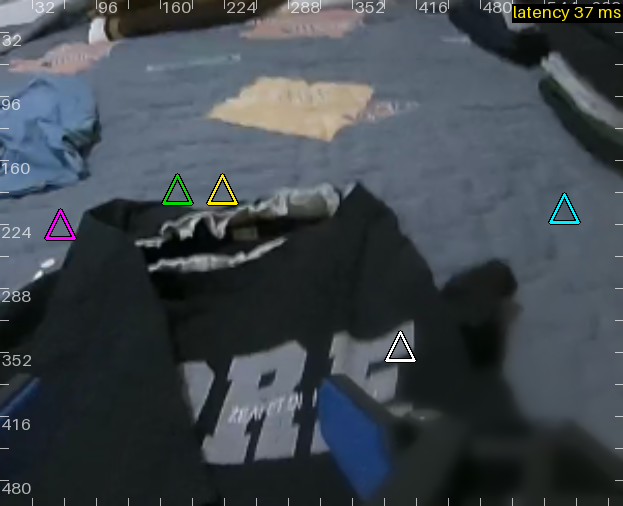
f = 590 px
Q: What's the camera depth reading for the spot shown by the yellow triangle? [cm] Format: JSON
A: {"estimate_cm": 58.5}
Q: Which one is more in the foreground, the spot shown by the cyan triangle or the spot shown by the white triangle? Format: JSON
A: {"estimate": "spot shown by the white triangle"}
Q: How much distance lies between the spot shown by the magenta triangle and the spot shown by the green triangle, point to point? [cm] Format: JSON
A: {"estimate_cm": 12.4}
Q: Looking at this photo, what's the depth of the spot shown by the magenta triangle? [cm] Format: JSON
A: {"estimate_cm": 54.3}
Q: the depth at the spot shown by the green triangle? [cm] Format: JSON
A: {"estimate_cm": 59.2}
